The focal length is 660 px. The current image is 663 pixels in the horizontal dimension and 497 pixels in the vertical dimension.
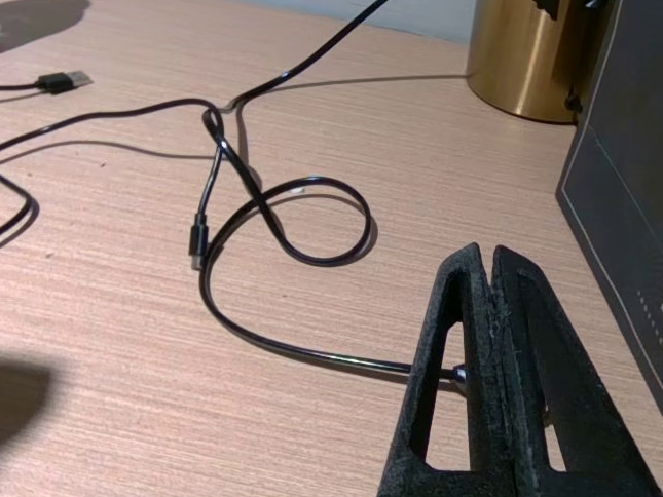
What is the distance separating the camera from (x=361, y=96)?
511 mm

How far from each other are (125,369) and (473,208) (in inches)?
8.67

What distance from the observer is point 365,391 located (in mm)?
300

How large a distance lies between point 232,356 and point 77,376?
6.5 cm

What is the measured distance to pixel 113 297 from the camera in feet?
1.117

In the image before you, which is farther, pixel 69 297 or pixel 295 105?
pixel 295 105

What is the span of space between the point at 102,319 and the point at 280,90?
246mm

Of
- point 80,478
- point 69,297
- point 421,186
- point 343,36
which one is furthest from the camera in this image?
point 343,36

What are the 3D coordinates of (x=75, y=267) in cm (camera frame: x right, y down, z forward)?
(-12.7, 1.0, 35.5)

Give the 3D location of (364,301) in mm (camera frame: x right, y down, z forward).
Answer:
(17, 28, 344)

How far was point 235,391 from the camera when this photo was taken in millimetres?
298

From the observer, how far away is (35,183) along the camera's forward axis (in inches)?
16.11

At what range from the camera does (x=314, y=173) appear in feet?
1.414

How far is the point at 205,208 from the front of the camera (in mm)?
371

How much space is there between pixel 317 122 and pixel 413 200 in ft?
0.351

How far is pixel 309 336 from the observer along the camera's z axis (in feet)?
1.066

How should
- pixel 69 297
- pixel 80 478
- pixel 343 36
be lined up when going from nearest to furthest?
1. pixel 80 478
2. pixel 69 297
3. pixel 343 36

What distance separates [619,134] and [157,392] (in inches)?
10.24

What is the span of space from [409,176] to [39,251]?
0.215 m

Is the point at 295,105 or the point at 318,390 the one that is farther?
the point at 295,105

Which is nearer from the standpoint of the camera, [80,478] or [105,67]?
[80,478]

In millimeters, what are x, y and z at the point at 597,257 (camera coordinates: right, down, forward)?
(151, 5, 361)

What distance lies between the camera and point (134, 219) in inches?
15.29
